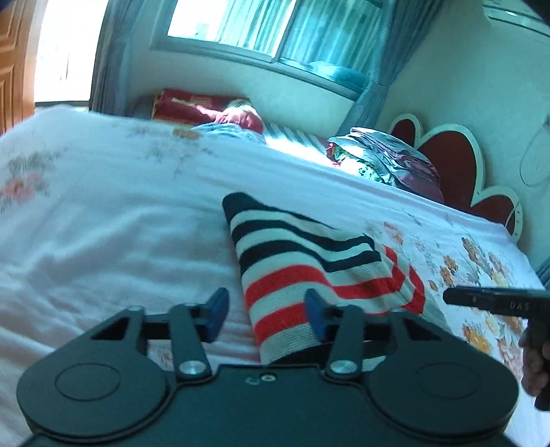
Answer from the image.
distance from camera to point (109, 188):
10 inches
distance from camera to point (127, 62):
48 inches
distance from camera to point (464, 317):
13 inches
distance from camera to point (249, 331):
8 inches
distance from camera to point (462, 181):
51 inches
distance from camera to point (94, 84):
48 inches
